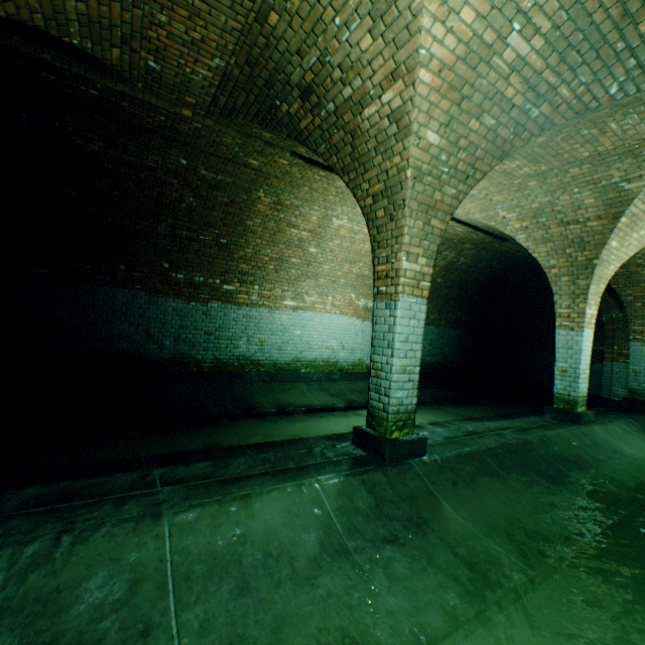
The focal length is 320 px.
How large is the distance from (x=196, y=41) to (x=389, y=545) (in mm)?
5259

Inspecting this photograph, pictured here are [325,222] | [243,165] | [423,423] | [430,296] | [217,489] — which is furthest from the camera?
[430,296]

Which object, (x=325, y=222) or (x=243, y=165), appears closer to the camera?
(x=243, y=165)

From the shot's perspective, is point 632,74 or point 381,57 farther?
point 632,74

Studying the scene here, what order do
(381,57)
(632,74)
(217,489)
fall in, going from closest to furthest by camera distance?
(217,489)
(381,57)
(632,74)

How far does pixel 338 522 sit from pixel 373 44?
417 centimetres

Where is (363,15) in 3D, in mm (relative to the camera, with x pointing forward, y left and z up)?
(2760, -349, 2626)

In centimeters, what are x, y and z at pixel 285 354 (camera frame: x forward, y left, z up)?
(847, 97, -83)

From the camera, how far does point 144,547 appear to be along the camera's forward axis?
206 cm

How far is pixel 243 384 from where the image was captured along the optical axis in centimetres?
761

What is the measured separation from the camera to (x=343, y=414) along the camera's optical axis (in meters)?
7.35

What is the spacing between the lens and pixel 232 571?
2.10 metres

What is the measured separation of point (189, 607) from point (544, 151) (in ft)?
21.8

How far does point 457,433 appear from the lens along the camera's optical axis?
4906mm

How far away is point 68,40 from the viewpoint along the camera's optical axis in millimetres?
3314

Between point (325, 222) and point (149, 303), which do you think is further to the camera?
point (325, 222)

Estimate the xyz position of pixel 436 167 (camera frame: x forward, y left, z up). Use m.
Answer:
(3.49, -1.24, 1.68)

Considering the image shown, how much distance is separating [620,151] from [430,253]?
11.6 ft

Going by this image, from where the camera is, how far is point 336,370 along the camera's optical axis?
934cm

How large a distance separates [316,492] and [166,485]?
1265 millimetres

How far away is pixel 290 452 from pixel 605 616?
9.19 feet

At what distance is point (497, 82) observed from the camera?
3102 millimetres

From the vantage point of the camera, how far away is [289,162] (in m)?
5.63
